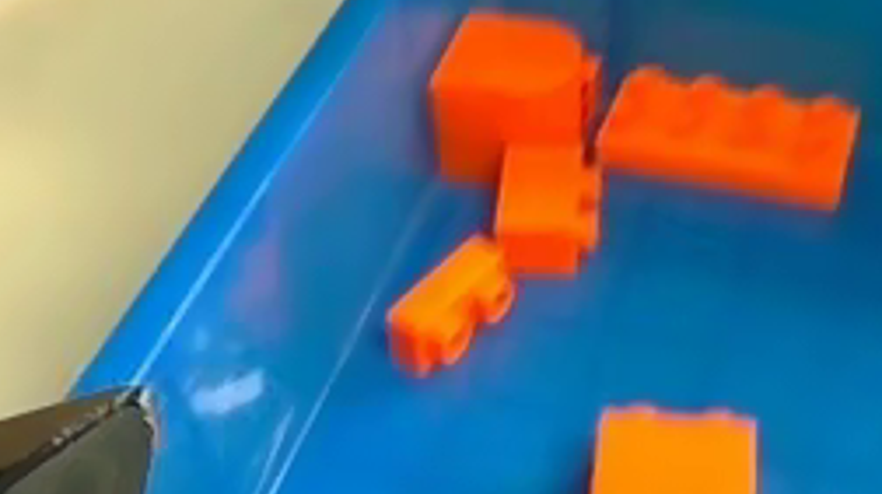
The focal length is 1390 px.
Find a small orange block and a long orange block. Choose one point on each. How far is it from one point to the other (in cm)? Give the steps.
Small orange block: at (547, 190), depth ≈ 30.6 cm
Long orange block: at (516, 82), depth ≈ 31.1 cm
Difference in the image plane ≈ 2.6 cm
Depth difference = 31.1 - 30.6 = 0.5 cm
Straight-line distance = √(difference in the image plane² + depth difference²) = √(2.6² + 0.5²) = 2.6 cm
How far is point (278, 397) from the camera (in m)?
0.267
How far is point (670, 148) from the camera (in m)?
0.324
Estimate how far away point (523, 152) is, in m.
0.314
